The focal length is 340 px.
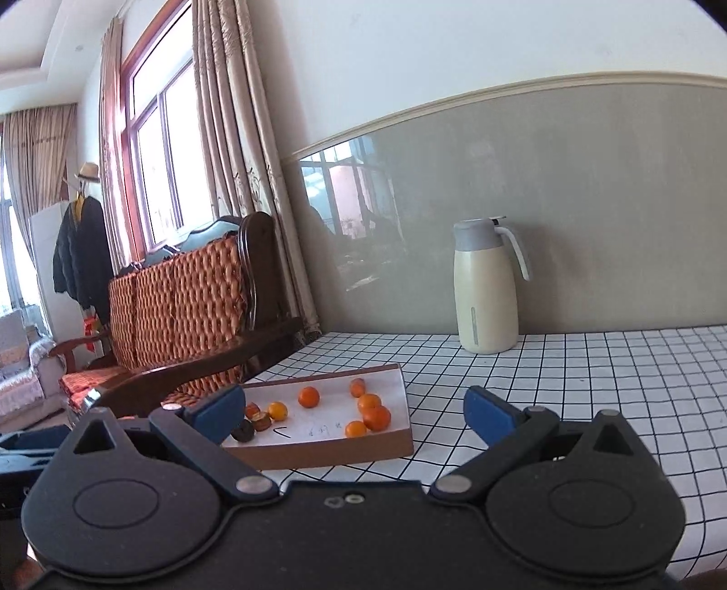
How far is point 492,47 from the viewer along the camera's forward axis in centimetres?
56.9

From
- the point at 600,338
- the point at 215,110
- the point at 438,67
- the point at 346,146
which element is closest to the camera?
the point at 600,338

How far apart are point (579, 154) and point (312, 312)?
2.825 feet

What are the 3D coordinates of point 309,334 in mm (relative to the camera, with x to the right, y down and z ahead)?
(-151, 79, 1066)

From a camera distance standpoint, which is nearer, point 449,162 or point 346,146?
point 449,162

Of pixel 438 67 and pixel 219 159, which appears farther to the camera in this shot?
pixel 219 159

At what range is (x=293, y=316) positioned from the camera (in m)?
1.058

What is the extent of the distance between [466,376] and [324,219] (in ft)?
2.010

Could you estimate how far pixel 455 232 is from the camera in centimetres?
65.6

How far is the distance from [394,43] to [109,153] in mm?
2011

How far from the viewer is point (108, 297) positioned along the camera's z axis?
1.941m

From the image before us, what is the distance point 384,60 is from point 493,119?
34.7cm

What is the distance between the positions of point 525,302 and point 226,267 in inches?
33.02

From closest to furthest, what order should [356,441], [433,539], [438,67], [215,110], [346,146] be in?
[433,539], [356,441], [438,67], [346,146], [215,110]

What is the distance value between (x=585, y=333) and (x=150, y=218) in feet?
7.505

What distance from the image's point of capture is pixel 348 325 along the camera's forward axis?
3.398 feet

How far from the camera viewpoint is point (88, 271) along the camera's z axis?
6.034ft

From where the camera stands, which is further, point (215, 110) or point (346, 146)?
point (215, 110)

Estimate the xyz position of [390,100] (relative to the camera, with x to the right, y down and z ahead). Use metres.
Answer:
(0.087, -0.542, 0.755)

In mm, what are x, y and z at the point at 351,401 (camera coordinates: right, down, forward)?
(-10, 166, 595)

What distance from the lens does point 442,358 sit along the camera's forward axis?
69.7 cm

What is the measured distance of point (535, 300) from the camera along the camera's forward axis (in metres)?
0.705

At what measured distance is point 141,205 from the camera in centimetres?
183.8
